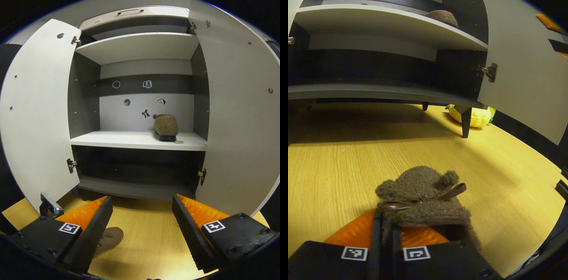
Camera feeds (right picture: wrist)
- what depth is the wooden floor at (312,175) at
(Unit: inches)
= 7.0
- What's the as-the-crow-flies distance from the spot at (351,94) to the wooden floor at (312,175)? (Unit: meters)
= 0.174
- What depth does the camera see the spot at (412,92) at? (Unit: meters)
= 0.294
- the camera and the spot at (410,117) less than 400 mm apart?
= no
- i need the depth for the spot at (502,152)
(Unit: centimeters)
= 45.0
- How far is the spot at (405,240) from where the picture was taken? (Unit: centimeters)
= 7.8
